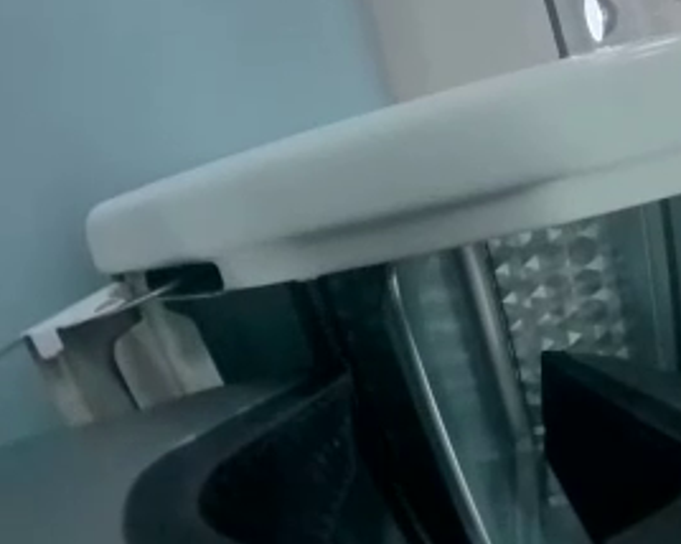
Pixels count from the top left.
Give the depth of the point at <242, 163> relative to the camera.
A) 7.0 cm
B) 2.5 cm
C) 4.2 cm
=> A) 7.0 cm
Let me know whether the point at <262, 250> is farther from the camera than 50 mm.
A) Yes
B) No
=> A) Yes
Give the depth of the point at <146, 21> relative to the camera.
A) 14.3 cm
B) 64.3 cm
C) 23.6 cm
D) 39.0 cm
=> A) 14.3 cm
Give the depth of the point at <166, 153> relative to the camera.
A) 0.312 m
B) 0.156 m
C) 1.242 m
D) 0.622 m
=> B) 0.156 m
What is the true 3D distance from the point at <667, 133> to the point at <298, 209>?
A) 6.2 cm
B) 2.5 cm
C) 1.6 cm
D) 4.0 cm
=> A) 6.2 cm
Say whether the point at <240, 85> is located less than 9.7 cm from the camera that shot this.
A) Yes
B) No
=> B) No
